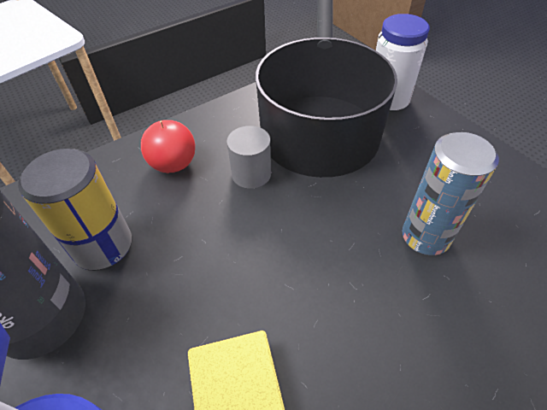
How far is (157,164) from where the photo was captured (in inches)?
19.27

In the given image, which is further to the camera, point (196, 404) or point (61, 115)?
point (61, 115)

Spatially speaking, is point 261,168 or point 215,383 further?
point 261,168

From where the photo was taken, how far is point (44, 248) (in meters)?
0.348

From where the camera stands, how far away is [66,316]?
375 millimetres

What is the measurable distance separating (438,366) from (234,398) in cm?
18.5

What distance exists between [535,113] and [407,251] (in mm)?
1597

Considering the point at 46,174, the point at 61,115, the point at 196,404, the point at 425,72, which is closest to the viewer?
the point at 196,404

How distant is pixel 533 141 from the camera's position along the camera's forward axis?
61.57 inches

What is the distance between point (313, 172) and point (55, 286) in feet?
1.006

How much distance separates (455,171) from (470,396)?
0.195m

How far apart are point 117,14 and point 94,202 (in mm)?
2290

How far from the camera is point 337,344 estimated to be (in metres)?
0.381

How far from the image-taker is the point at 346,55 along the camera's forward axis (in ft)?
1.812

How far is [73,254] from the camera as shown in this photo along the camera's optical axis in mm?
407

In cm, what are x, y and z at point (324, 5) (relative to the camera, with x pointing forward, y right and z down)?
(57.5, 7.2, -28.3)

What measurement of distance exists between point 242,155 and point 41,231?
0.249 meters

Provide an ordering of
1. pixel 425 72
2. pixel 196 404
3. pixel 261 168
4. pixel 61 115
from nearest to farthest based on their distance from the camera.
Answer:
pixel 196 404 → pixel 261 168 → pixel 61 115 → pixel 425 72

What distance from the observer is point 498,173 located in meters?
0.512

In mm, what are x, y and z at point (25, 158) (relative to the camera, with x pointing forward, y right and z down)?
(1557, -953, -179)

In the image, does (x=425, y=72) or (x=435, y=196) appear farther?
(x=425, y=72)

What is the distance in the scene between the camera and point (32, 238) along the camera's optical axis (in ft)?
1.074

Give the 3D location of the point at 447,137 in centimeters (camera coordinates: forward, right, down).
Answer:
(36.0, 15.4, -5.9)
